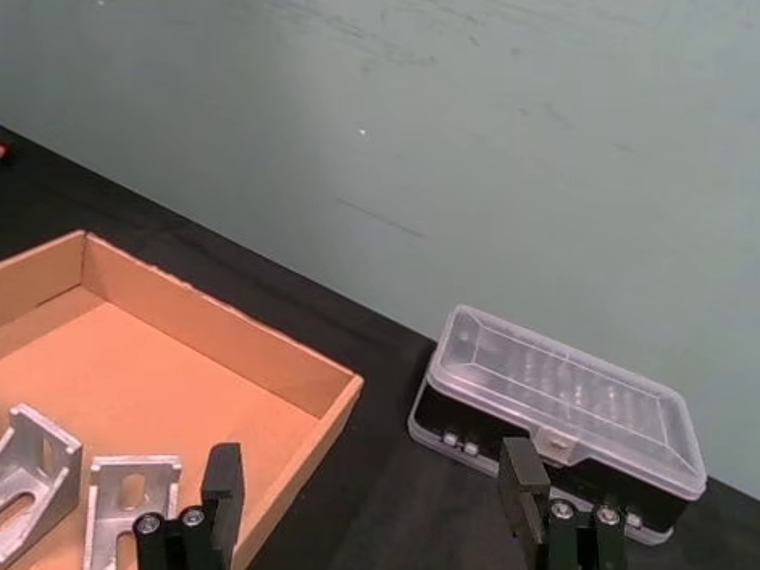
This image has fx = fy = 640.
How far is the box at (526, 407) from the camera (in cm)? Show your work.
True size ~ 15.5 cm
Edges: (429, 364), (704, 486)
Size in the image = sqrt((704 - 429)**2 + (486 - 364)**2) = 301 px
Depth = focal length * true size / size in the image = 640 * 15.5 / 301 = 33.0 cm
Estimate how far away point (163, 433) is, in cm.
32.6
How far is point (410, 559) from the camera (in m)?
0.303
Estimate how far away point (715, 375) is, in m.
0.645
